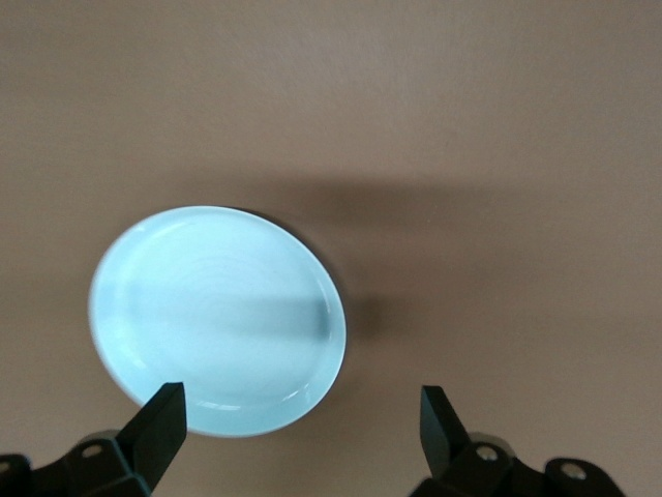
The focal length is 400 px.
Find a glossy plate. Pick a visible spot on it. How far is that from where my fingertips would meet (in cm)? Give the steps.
Where the fingertips would meet: at (307, 396), depth ~ 16.4 cm
Glossy plate: at (210, 299), depth ~ 29.1 cm
Ahead = object depth - fingertip depth = 29.1 - 16.4 = 12.7 cm
Right of the fingertips ~ -7.9 cm
Down from the fingertips ~ -2.4 cm
Distance = sqrt(ahead**2 + right**2 + down**2) = sqrt(12.7**2 + (-7.9)**2 + (-2.4)**2) = 15.1 cm
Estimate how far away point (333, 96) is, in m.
0.249
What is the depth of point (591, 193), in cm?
25.7
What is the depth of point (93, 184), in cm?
27.4
